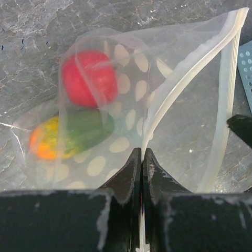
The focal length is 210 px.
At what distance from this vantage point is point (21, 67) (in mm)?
308

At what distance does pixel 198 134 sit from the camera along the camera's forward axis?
393 millimetres

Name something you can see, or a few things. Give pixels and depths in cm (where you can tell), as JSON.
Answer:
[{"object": "zipper", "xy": [232, 69]}, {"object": "red fruit", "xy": [88, 79], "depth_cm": 29.3}]

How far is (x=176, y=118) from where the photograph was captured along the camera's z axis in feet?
1.238

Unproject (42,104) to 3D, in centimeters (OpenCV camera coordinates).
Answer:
(-12.4, -3.3, 32.0)

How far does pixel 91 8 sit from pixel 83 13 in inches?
0.60

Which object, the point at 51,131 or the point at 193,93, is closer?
the point at 51,131

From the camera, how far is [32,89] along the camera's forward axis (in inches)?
12.39

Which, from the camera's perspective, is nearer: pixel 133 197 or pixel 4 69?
pixel 133 197

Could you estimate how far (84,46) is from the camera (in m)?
0.322

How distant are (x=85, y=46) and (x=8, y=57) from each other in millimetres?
109

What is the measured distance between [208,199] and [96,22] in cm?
34.5

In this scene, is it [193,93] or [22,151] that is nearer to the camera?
[22,151]

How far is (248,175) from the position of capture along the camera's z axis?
0.438 meters

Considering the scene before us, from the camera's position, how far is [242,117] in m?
0.153

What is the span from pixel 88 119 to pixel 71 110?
29mm

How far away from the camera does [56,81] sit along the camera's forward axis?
32.1 centimetres

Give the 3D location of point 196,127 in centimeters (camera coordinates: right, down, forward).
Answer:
(13.8, 0.3, 39.0)
